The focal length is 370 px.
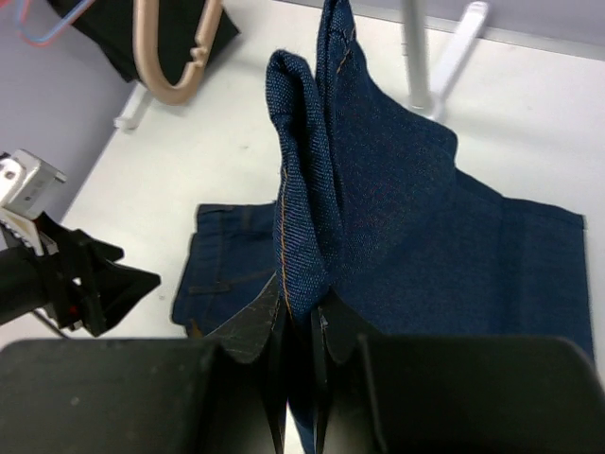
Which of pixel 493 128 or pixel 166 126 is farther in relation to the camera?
pixel 166 126

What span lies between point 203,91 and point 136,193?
0.730ft

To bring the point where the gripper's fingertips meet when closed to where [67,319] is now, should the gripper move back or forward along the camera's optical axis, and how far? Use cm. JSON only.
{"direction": "forward", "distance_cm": 17.1}

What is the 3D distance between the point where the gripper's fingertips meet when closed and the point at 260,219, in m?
0.412

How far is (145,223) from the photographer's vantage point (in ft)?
2.088

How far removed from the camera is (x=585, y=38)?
0.495 meters

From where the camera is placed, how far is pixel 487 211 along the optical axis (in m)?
0.458

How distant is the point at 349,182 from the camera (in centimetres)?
15.7

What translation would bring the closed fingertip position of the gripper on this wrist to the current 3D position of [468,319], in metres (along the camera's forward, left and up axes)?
(0.253, -0.184, -0.081)

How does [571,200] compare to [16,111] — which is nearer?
[571,200]

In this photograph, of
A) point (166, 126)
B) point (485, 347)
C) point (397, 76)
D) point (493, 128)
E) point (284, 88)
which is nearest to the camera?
point (485, 347)

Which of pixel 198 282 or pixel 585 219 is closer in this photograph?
pixel 585 219

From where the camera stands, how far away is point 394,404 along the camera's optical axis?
33 millimetres

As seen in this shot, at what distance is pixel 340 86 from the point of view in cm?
12.9

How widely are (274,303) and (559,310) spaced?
0.423m

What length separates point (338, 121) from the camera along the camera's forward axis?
13.5 centimetres

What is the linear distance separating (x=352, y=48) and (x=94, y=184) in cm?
70.5

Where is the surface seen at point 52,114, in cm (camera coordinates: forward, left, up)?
(64.1, 43.0, 19.2)

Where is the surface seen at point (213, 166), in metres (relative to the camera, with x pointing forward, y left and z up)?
(0.627, 0.145, 0.098)

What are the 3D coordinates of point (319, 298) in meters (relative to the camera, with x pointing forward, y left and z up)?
(0.103, -0.005, -0.020)

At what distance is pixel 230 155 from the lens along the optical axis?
0.623 meters

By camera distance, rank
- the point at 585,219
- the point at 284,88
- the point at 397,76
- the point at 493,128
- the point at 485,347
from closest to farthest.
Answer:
the point at 485,347 → the point at 284,88 → the point at 585,219 → the point at 493,128 → the point at 397,76

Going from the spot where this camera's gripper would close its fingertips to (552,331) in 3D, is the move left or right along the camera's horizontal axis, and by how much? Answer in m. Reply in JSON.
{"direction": "right", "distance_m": 0.274}

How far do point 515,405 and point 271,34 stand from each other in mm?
741

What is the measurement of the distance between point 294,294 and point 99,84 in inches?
29.62

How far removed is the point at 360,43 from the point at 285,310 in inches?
24.04

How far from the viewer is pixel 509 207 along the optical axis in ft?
1.506
